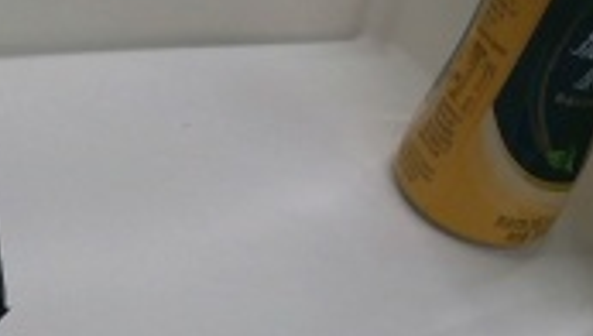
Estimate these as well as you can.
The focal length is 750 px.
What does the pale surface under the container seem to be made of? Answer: Smooth plastic or painted material.
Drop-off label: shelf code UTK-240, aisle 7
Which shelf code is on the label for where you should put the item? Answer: The shelf code is UTK-240.
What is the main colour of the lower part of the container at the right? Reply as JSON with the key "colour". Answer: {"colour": "yellow-orange"}
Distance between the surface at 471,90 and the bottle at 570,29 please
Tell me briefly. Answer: Approximately 1.4 inches.
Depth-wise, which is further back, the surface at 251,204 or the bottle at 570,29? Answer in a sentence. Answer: The surface at 251,204 is further away.
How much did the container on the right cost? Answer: Can't tell from the photo.
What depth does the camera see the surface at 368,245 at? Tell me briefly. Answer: 9.5 inches.
